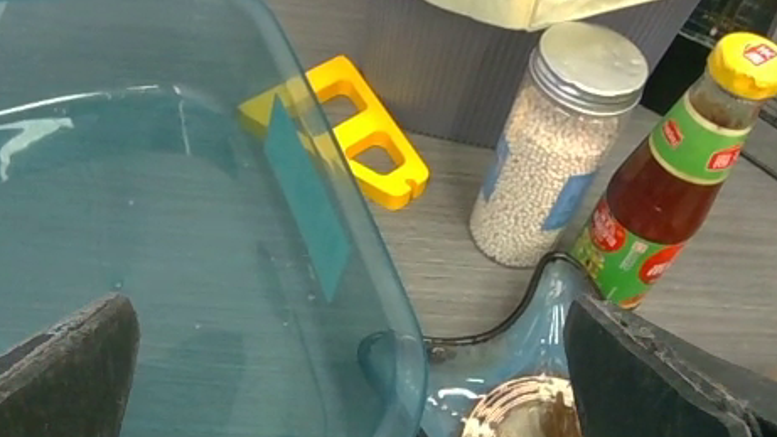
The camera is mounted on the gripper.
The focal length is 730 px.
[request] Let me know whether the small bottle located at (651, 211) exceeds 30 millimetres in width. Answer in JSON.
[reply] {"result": true}
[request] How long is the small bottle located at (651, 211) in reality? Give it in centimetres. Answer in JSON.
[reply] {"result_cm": 15.6}
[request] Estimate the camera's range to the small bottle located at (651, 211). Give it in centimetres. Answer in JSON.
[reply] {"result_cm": 37.5}
